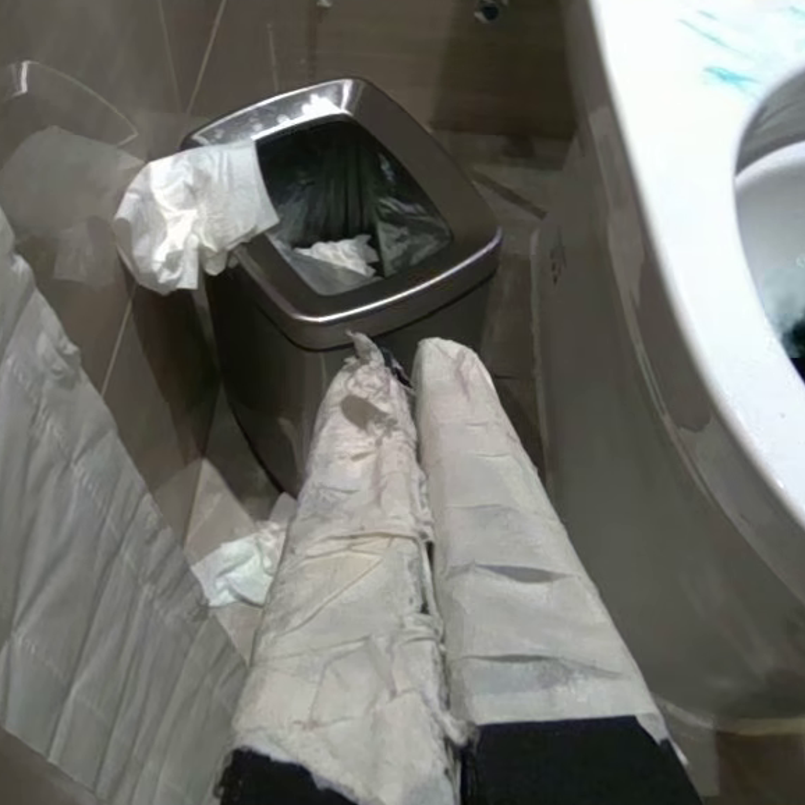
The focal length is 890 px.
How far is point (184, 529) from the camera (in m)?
0.826
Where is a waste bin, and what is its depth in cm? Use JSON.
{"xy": [371, 192], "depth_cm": 73.0}
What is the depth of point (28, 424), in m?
0.245
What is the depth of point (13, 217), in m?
0.425
